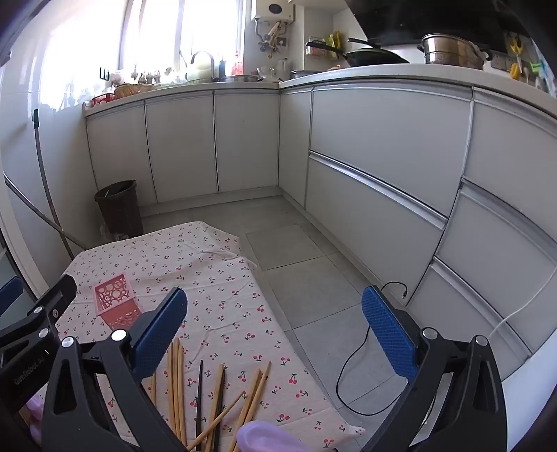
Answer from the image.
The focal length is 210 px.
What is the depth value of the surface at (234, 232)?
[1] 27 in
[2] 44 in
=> 2
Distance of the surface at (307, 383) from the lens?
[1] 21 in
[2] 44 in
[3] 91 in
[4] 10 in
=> 4
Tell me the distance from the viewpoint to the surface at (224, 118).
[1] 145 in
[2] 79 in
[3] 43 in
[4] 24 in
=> 3
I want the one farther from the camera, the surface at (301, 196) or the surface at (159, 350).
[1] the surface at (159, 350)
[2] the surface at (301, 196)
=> 2
